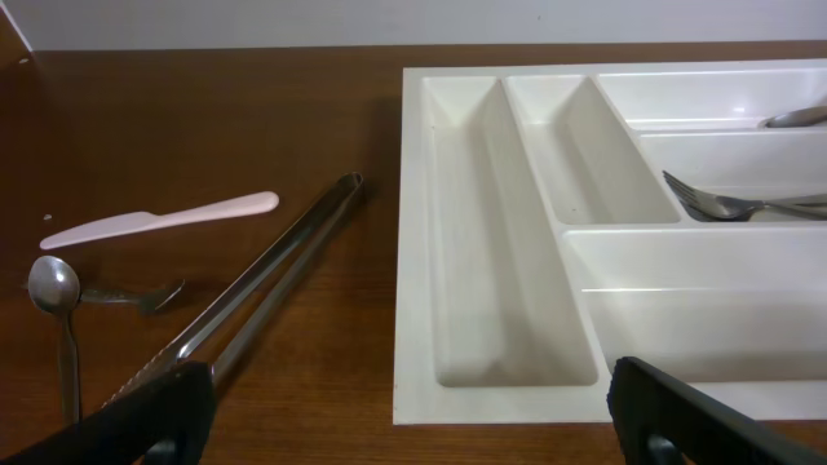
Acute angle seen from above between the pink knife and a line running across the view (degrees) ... 12°
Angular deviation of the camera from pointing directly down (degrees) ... 44°
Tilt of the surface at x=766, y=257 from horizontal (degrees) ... 83°
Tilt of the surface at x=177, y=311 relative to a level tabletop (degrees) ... 0°
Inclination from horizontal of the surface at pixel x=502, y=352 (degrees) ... 1°
